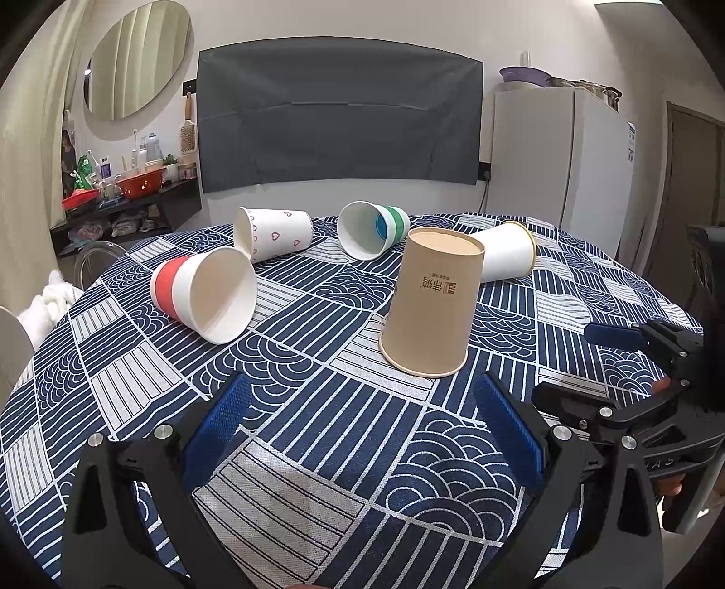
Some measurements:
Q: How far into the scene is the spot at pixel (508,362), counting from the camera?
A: It's about 19.5 cm away.
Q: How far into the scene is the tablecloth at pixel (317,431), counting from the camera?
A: It's about 14.5 cm away.
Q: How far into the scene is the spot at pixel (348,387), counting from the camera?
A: It's about 17.5 cm away.
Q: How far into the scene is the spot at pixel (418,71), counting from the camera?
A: It's about 83.0 cm away.
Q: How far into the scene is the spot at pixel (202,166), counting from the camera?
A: It's about 86.4 cm away.
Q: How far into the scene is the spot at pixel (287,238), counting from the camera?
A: It's about 32.7 cm away.
